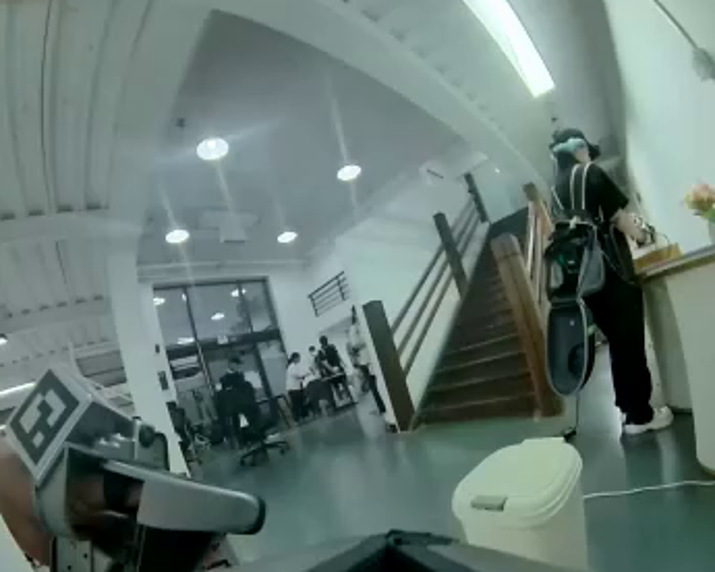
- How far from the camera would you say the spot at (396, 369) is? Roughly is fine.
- I'd estimate 3.18 metres.
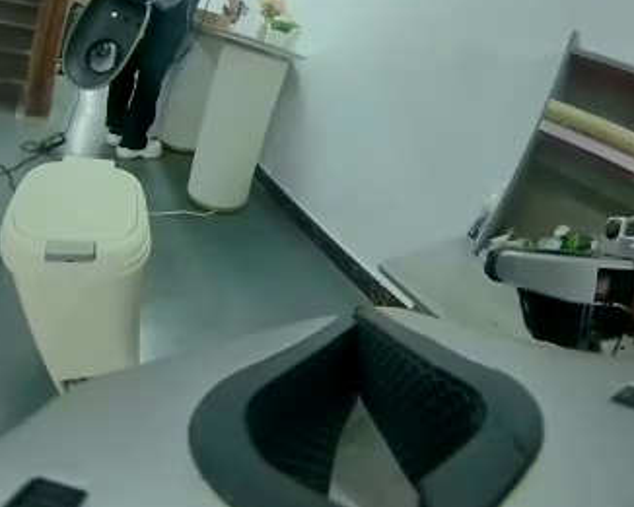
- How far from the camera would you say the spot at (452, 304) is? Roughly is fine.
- I'd estimate 0.50 metres.
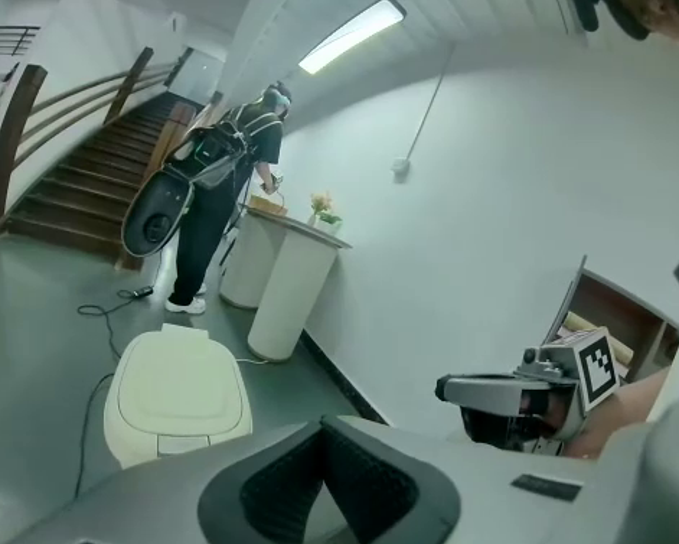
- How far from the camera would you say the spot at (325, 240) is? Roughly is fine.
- I'd estimate 1.11 metres.
